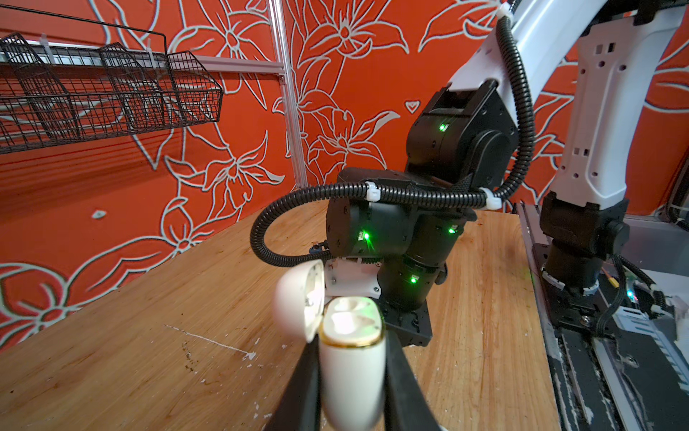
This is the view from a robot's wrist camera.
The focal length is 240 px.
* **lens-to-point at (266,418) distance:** 262 mm
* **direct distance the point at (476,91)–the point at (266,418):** 367 mm
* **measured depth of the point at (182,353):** 340 mm
